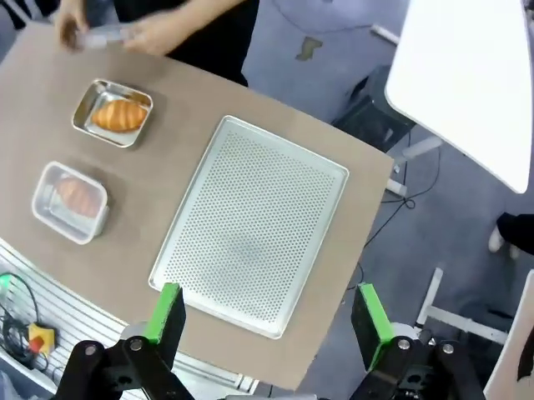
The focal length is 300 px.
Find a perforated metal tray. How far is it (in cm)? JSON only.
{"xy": [244, 241], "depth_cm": 63.1}
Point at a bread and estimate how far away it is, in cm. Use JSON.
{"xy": [119, 116], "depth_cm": 58.1}
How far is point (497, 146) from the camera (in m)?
0.72
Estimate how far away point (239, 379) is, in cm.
73.5
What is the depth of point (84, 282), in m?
0.59
